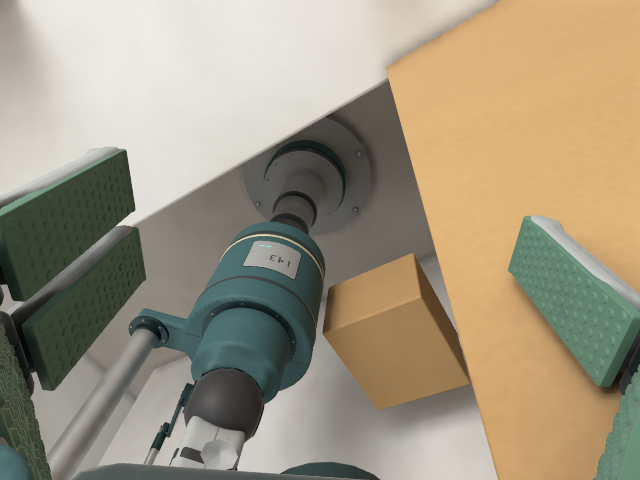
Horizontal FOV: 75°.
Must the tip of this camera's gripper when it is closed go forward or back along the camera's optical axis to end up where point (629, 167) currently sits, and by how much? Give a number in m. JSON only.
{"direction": "forward", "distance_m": 0.030}

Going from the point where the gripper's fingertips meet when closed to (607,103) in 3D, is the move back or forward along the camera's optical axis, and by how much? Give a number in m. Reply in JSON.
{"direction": "forward", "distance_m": 0.094}

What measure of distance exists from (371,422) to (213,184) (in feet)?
3.970

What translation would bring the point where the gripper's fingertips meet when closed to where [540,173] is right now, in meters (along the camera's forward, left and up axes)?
(0.068, -0.126, 0.036)

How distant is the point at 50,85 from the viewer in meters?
1.014

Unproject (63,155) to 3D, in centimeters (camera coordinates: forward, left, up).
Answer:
(110.3, 67.9, 22.4)

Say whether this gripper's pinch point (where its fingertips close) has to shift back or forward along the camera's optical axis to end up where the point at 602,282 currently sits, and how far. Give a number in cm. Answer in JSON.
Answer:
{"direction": "back", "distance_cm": 5.0}

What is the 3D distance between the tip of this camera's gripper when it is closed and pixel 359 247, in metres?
1.839

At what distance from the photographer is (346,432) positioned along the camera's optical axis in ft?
4.624

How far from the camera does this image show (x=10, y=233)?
10.8cm

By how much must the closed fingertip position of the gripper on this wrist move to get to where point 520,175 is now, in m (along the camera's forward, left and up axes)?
(0.078, -0.120, 0.036)

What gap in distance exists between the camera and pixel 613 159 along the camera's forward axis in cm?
21.8

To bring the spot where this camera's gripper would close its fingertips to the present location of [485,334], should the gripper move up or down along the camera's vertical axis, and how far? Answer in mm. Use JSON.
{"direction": "down", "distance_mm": 41}

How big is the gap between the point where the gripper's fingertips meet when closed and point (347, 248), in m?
1.844

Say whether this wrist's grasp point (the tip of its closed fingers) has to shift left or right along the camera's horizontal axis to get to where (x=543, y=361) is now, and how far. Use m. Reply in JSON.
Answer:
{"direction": "right", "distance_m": 0.075}

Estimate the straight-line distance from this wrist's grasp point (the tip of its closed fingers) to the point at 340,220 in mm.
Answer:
1721

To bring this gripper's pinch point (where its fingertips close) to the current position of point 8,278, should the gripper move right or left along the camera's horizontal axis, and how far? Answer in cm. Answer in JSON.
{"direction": "left", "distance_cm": 8.6}

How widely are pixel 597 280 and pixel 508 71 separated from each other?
14.78 inches

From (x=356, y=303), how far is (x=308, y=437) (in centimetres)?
68.2

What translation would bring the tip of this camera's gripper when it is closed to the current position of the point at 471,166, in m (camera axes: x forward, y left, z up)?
(0.123, -0.106, 0.050)
